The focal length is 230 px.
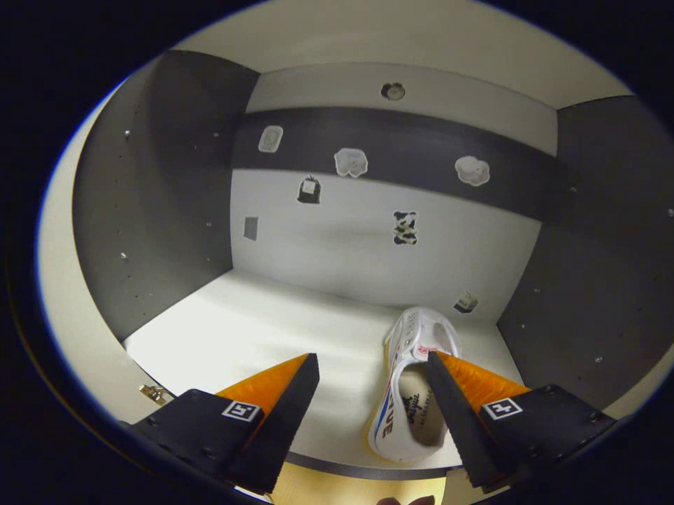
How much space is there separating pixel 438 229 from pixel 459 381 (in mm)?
235

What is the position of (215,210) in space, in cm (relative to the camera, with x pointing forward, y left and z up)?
(32.9, 20.4, 7.8)

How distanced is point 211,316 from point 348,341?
198mm

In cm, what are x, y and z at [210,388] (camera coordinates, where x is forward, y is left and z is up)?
(16.3, 13.9, -15.4)

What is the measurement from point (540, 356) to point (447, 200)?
262 millimetres

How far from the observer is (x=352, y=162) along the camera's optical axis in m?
0.28

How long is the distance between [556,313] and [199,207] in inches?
19.80

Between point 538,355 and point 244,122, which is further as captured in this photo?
point 244,122

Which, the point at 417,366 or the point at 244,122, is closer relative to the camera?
the point at 417,366

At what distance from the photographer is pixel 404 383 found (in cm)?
14.0

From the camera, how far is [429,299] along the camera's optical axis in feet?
1.04

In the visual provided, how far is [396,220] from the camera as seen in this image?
0.29 m

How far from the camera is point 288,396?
88 mm

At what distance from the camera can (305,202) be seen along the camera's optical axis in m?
0.32

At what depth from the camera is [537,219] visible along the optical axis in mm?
220

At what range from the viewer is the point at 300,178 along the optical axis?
312 mm

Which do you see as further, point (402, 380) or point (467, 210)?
point (467, 210)

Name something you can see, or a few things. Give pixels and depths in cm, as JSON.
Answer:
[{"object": "shelf", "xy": [236, 337], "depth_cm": 24.7}]
